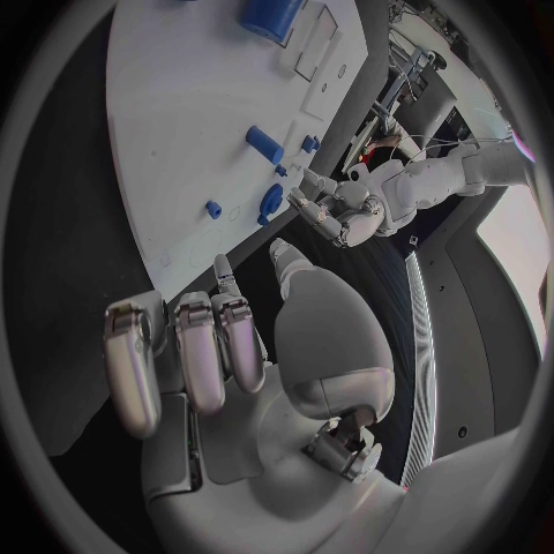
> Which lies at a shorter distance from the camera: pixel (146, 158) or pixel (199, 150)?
pixel (146, 158)
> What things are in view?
A white table with several blue parts, a clear frame-like item, two robot hands and a robot arm are in view.
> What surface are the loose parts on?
A white tabletop
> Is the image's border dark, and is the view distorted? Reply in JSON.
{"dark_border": true, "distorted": true}
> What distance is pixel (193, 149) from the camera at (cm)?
9.3 centimeters
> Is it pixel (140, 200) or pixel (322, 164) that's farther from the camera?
pixel (322, 164)
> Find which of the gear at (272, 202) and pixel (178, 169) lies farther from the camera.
the gear at (272, 202)
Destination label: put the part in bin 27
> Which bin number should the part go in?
The part should go in bin 27.
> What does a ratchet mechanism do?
Allows motion in only one direction
